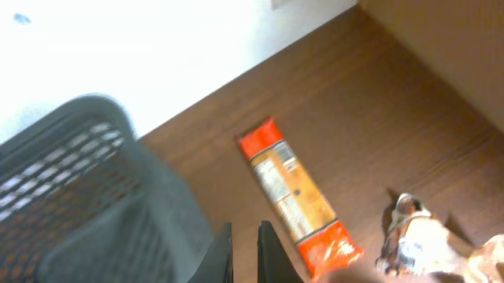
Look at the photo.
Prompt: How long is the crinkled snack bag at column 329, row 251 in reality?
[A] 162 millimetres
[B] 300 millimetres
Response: B

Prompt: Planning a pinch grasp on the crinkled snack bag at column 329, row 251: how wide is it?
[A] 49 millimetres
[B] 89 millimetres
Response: B

